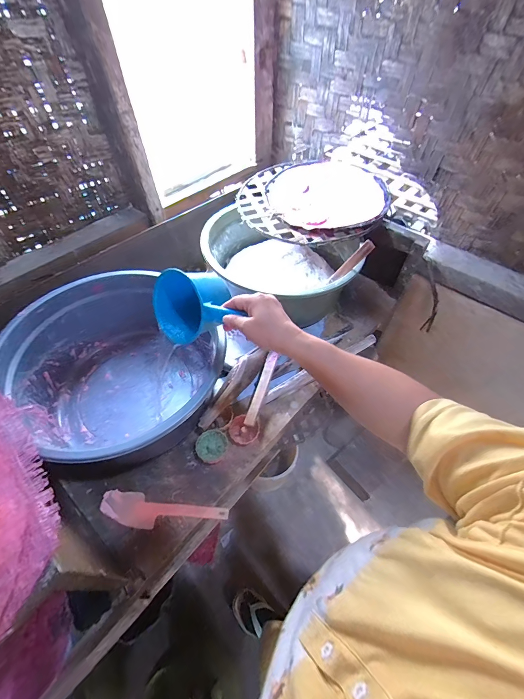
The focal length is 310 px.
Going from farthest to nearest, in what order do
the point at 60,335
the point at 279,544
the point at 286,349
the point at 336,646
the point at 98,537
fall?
the point at 279,544
the point at 60,335
the point at 98,537
the point at 286,349
the point at 336,646

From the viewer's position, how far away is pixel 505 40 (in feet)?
1.97

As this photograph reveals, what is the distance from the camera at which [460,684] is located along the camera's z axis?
0.592ft

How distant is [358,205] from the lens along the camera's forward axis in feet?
2.80

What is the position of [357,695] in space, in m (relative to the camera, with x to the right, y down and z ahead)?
(0.067, 0.243, 0.220)

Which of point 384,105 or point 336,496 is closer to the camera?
point 384,105

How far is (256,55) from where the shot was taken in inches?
37.05

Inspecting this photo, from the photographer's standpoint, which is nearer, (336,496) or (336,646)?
(336,646)

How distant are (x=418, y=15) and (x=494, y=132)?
0.30 metres

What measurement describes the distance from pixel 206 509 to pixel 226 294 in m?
0.39

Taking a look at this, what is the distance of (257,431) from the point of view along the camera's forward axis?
651mm

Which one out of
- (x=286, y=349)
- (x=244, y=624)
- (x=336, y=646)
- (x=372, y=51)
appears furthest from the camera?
(x=244, y=624)

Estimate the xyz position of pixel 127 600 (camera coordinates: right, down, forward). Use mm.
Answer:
(-213, 396, 494)

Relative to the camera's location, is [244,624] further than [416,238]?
Yes

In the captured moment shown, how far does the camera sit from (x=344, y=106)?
89.3 cm

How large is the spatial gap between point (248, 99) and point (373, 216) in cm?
64.0

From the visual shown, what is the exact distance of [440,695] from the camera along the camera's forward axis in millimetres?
181

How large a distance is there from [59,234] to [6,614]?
2.697ft

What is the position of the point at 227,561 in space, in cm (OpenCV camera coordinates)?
(-12.4, 76.9, 113.6)

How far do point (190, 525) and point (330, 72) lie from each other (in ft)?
3.78

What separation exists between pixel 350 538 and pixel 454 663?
114.0cm

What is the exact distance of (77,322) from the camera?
2.357 ft

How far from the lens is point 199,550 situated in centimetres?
114.2
